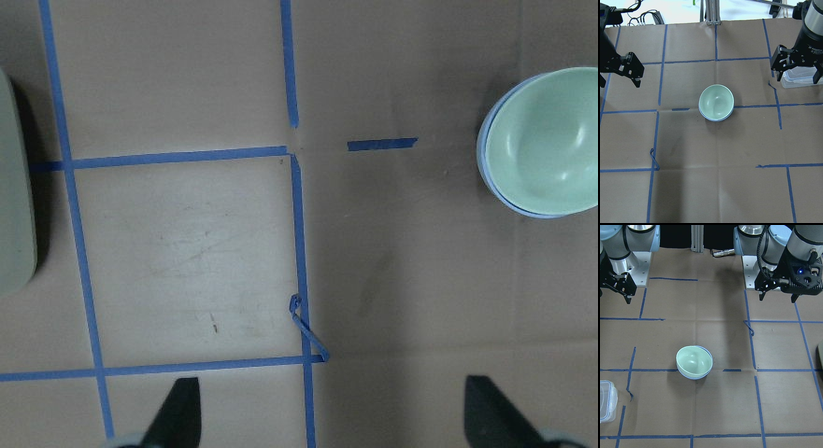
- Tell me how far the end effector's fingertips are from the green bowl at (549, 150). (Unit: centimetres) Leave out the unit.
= 39.5
